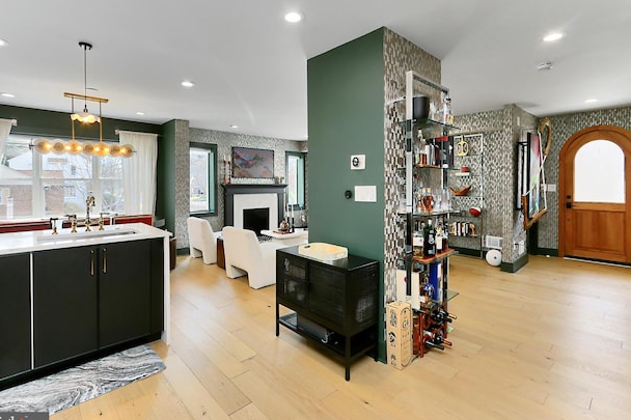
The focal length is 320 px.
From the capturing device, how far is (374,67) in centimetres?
262

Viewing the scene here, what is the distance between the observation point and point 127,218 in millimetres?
5843

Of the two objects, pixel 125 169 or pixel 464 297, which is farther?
pixel 125 169

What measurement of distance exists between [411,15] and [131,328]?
3.36 metres

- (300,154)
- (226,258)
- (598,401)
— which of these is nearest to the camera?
(598,401)

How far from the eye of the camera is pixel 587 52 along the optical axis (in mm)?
3162

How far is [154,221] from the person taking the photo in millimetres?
6243

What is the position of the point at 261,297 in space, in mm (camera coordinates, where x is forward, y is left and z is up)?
(4062, 700, -1119)

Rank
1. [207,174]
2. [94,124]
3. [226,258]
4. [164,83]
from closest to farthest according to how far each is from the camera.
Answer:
1. [164,83]
2. [226,258]
3. [94,124]
4. [207,174]

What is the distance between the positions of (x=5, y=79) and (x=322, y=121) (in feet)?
12.7

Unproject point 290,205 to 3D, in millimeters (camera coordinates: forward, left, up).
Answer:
(9153, 736, 115)

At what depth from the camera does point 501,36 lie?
2.79 m

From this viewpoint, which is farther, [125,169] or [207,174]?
[207,174]

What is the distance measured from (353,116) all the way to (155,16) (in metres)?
1.70

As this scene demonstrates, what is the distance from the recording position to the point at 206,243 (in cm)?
565

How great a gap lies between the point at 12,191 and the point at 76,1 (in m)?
4.44

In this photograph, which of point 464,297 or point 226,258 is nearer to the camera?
point 464,297

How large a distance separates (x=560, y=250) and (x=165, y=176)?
7894mm

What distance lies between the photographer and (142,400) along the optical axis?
6.81 ft

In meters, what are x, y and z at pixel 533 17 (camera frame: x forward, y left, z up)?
(2.48, -1.66, 1.47)

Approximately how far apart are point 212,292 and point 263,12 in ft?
10.7

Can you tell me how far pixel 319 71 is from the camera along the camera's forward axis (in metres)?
3.10

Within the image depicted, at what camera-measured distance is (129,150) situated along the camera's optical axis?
4123mm
